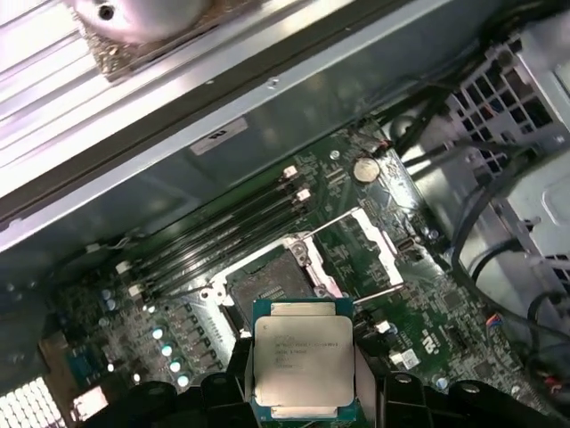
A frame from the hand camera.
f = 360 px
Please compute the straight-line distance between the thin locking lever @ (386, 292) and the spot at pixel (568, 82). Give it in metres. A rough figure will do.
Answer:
Roughly 0.18 metres.
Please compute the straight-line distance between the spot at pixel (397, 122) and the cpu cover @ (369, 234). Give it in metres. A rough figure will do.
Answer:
Roughly 0.10 metres.
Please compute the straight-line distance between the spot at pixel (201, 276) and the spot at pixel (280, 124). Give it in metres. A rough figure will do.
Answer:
Roughly 0.14 metres.
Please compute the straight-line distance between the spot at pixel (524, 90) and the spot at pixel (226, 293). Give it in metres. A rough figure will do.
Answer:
Roughly 0.25 metres.
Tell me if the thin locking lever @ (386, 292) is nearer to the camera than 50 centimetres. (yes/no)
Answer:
Yes.
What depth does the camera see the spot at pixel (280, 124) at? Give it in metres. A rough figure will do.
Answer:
Roughly 0.21 metres.
